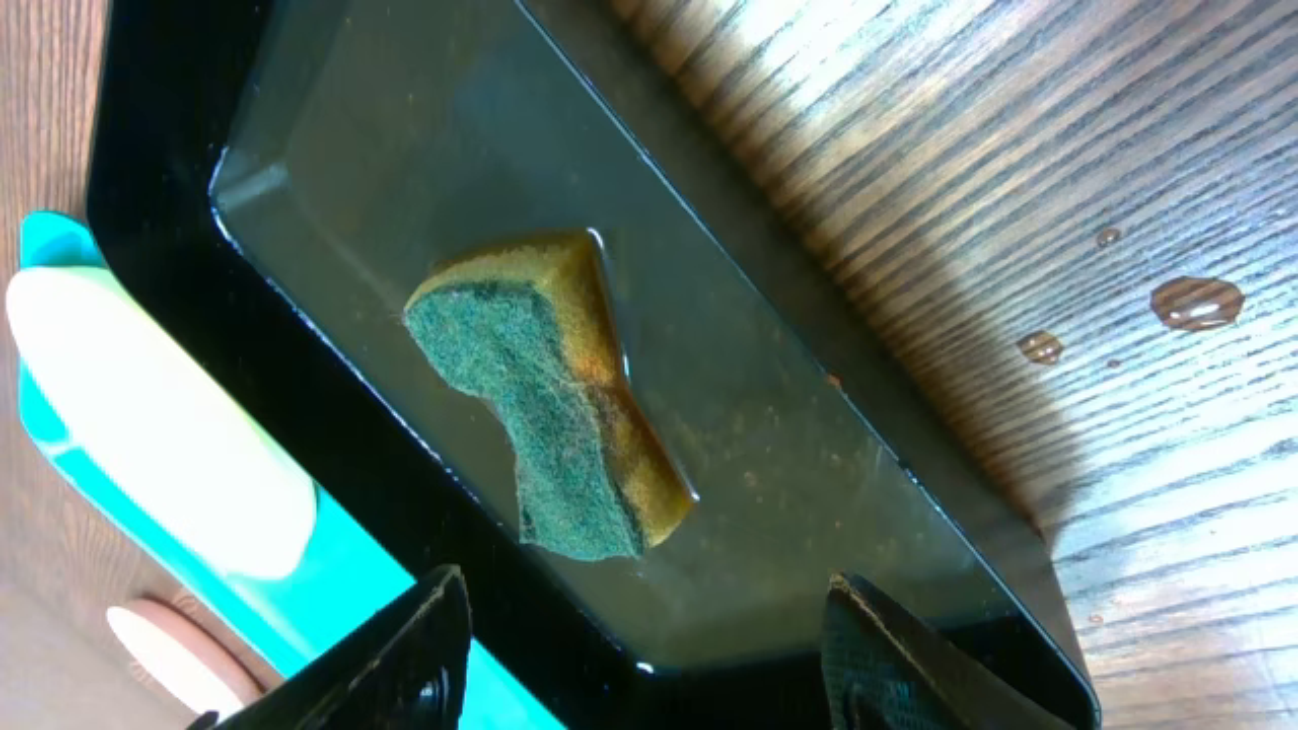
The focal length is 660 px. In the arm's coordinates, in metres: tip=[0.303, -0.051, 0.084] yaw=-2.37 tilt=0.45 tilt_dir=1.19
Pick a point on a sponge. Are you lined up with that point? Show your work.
Sponge: at (508, 321)
Where the gripper would land: (793, 314)
Gap right in the picture ~ -0.065 m
Gap up in the picture ~ -0.002 m
Picture right, in the arm's axes = (cos(yaw), sin(yaw)) = (cos(-2.37), sin(-2.37)) = (-0.717, -0.697)
Picture up, in the arm's axes = (-sin(yaw), cos(yaw)) = (0.697, -0.717)
Move = gap right * picture right + gap up * picture up = -0.065 * (-0.717, -0.697) + (-0.002) * (0.697, -0.717) = (0.045, 0.047) m
Target = tip + move = (0.303, -0.051) + (0.045, 0.047) = (0.348, -0.004) m
Length of the move = sqrt(0.045**2 + 0.047**2) = 0.065 m
Lined up (within 0.02 m)? 0.065 >= 0.02, so no
